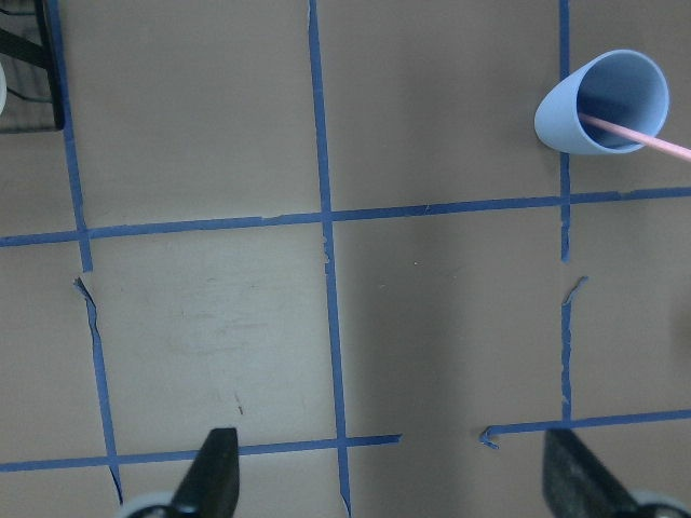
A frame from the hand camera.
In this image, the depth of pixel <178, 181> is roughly 49 cm.
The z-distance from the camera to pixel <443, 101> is 49 cm.
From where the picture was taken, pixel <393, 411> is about 53 cm away.
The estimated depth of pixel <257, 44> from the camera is 47 cm.
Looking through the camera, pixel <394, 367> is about 52 cm away.
